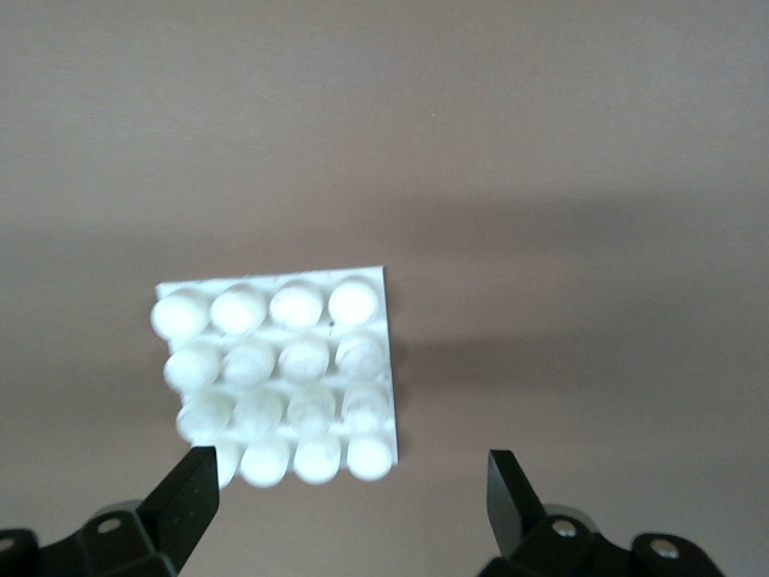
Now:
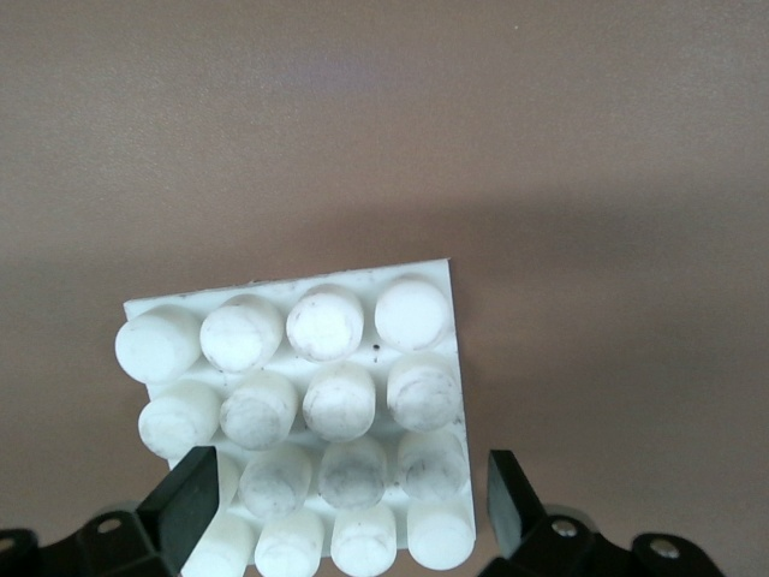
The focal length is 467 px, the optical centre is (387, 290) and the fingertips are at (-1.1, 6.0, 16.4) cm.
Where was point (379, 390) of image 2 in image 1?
[331, 351]
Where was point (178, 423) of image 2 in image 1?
[192, 369]
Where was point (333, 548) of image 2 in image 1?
[295, 462]
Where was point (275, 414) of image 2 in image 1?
[259, 366]
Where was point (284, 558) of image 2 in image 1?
[260, 467]
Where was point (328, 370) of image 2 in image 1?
[297, 338]
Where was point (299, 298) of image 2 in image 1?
[279, 288]
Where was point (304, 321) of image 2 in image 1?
[281, 305]
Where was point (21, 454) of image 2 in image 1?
[75, 387]
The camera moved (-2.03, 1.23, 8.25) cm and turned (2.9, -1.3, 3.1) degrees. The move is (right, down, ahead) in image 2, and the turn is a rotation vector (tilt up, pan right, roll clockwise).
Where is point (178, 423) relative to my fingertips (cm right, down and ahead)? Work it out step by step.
In image 1: (192, 369)
Lens distortion: small
Without the rotation = (192, 369) rotated by (-2.9, 1.3, -3.1) degrees = (208, 403)
Shift in x = 208 - 178 = 30 px
Pixels from centre = 208 - 387 = -179 px
Depth = (focal length * move right - pixels from centre * move ahead) / shift = (467 * (-2.03) - (-179) * 8.25) / 30 = (-948.01 - (-1476.75)) / 30 = 528.74 / 30 = 17.6 cm
Right of the camera = (x - centre x) * depth / focal length = (178 - 387) * 17.6 / 467 = -7.9 cm
Down from the camera = (y - centre y) * depth / focal length = (423 - 290) * 17.6 / 467 = 5.0 cm
Offset = (right, down, depth) - fingertips = (-7.9, 5.0, 17.6) - (-1.1, 6.0, 16.4) = (-6.8, -1.0, 1.2) cm
Between the fingers? no
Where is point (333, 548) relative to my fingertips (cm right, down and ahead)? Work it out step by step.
In image 1: (295, 462)
Lens distortion: small
Without the rotation = (295, 462) rotated by (-2.9, 1.3, -3.1) degrees = (314, 493)
Shift in y = 493 - 548 = -55 px
Pixels from centre = 493 - 290 = 203 px
Depth = (focal length * move down - pixels from centre * move ahead) / shift = (467 * 1.23 - 203 * 8.25) / (-55) = (574.41 - 1674.75) / (-55) = -1100.34 / (-55) = 20.0 cm
Right of the camera ~ -2.3 cm
Down from the camera ~ 11.2 cm
Offset = (right, down, depth) - fingertips = (-2.3, 11.2, 20.0) - (-1.1, 6.0, 16.4) = (-1.2, 5.2, 3.6) cm
Between the fingers? no
